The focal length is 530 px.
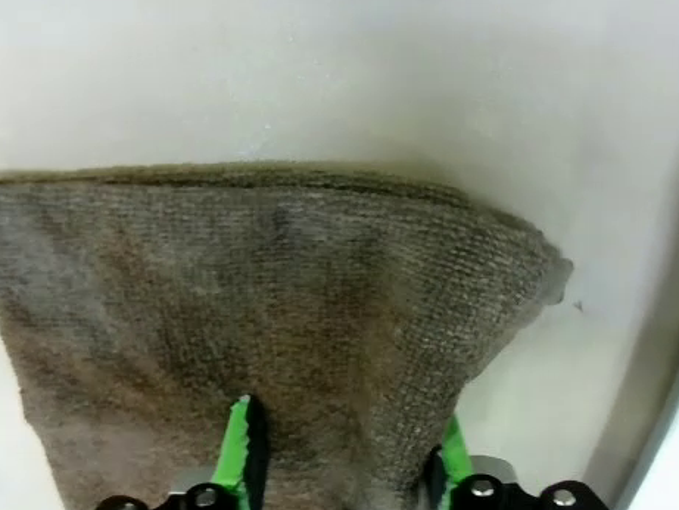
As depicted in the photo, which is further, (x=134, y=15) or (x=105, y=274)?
(x=105, y=274)

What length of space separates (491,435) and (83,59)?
156 mm

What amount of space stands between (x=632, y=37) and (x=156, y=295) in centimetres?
13.3

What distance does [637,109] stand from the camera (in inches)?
4.51

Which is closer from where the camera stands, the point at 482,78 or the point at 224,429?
the point at 482,78

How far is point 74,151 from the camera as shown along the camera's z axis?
122mm

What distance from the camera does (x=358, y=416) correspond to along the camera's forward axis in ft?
0.450

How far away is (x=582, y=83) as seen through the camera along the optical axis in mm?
113

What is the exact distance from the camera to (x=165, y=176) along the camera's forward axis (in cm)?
12.3

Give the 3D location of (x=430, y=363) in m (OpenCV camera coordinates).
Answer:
(0.021, 0.025, 0.121)

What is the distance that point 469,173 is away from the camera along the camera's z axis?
0.404ft

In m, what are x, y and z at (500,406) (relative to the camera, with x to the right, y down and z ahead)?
(0.048, 0.045, 0.153)

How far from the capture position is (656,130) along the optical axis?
117mm

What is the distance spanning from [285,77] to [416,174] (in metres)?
0.037

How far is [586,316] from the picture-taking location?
139 millimetres

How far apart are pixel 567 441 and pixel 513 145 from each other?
0.333 ft
